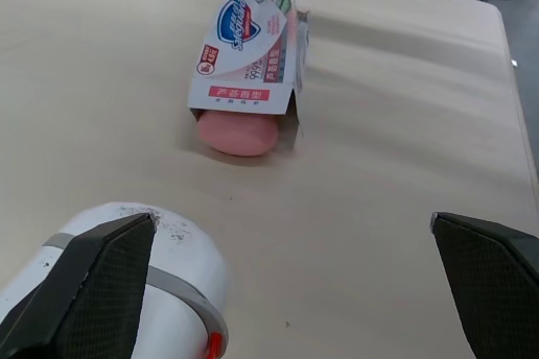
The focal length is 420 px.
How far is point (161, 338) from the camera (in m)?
0.113
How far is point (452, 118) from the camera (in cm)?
31.8
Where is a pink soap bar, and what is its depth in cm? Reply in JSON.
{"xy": [239, 135], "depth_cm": 22.9}
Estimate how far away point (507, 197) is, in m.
0.251
